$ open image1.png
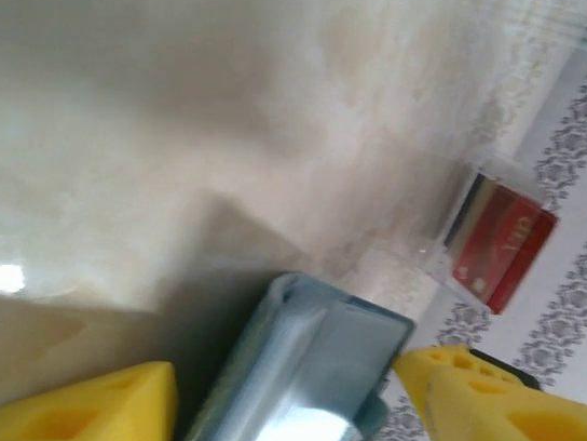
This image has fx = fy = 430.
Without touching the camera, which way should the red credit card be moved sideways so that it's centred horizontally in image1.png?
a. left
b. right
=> a
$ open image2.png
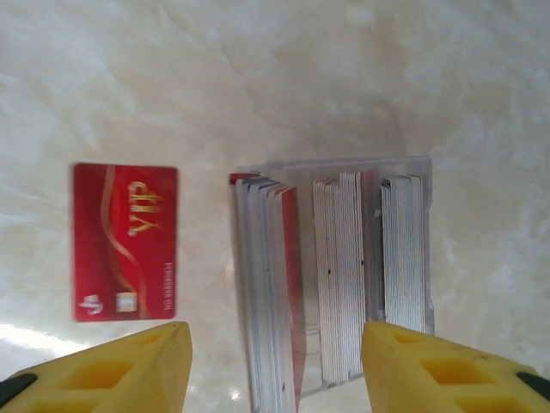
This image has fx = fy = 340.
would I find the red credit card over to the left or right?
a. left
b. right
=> a
